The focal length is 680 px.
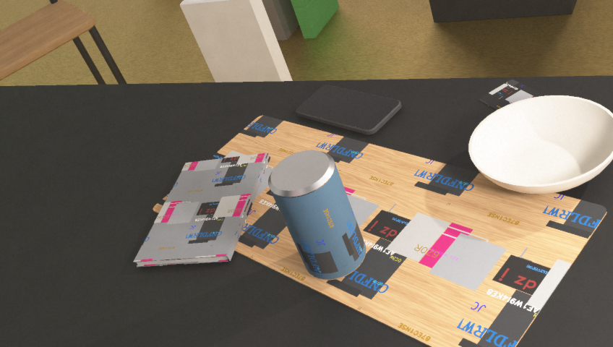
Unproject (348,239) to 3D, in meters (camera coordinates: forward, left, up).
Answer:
(0.663, -0.041, -0.064)

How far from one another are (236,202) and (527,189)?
34.2 centimetres

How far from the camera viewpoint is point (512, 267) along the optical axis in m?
0.629

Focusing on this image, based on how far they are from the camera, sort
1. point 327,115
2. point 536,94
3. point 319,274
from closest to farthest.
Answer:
point 319,274
point 536,94
point 327,115

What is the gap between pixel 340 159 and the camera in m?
0.840

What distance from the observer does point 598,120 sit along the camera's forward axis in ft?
2.326

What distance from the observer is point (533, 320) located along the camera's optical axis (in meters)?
0.580

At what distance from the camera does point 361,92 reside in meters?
0.931

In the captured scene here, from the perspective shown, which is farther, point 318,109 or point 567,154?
point 318,109

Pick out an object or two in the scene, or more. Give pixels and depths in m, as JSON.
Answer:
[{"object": "can", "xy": [318, 214], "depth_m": 0.630}, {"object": "book", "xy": [204, 212], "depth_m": 0.828}, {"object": "bowl", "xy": [543, 144], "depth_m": 0.739}]

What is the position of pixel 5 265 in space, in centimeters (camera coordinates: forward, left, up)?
(89.4, 39.4, -12.1)

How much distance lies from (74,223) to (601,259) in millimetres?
656

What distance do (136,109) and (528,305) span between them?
74.5cm

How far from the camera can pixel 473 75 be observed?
86.19 inches

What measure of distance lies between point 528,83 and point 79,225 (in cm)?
60.8

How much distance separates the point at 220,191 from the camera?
851 mm

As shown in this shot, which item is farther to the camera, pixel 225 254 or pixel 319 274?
pixel 225 254

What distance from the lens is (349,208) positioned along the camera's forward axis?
660 millimetres
